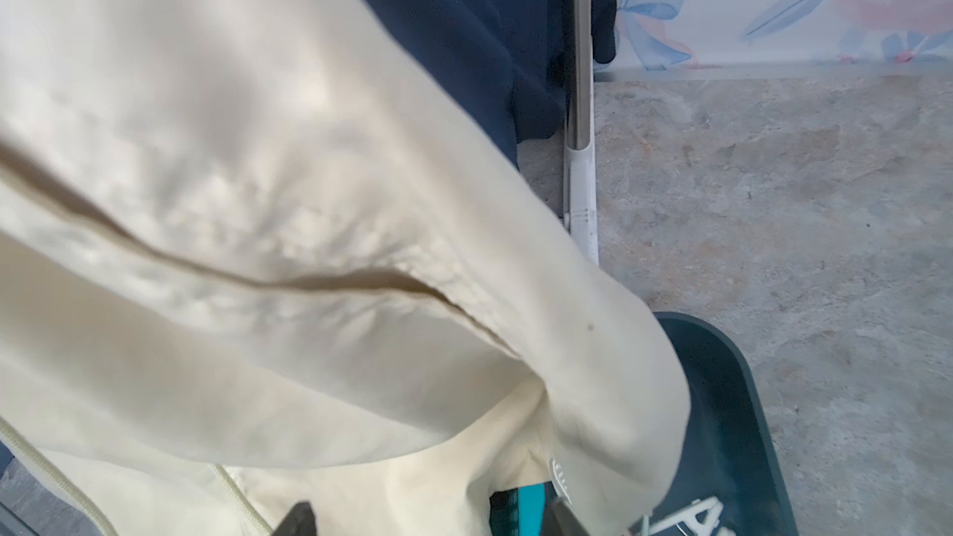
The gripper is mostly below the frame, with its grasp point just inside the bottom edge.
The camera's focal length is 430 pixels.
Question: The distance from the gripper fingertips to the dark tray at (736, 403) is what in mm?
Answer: 317

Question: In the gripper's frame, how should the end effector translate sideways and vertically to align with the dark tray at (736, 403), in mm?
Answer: 219 to the right, 131 down

